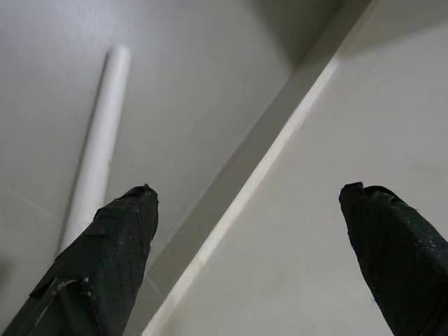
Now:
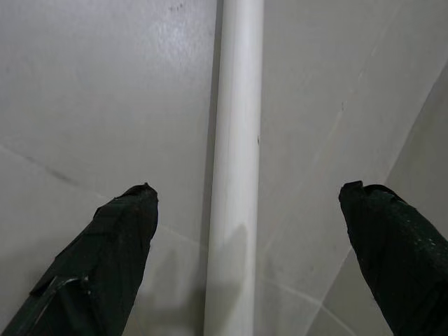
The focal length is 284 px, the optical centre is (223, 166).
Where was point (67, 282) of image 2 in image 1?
on the gripper
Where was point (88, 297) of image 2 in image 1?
on the gripper
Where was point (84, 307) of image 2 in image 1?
on the gripper
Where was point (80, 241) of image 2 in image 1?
on the gripper
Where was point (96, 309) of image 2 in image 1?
on the gripper
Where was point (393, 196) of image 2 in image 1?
on the gripper
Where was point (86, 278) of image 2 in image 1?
on the gripper
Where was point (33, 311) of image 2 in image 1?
on the gripper
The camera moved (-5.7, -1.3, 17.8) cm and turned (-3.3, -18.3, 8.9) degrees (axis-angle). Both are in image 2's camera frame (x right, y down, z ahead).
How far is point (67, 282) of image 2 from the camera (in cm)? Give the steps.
In image 1: it moves with the camera, so can't triangulate
Depth: about 5.9 cm
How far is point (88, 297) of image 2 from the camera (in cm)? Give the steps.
In image 1: it moves with the camera, so can't triangulate
Depth: about 6.0 cm
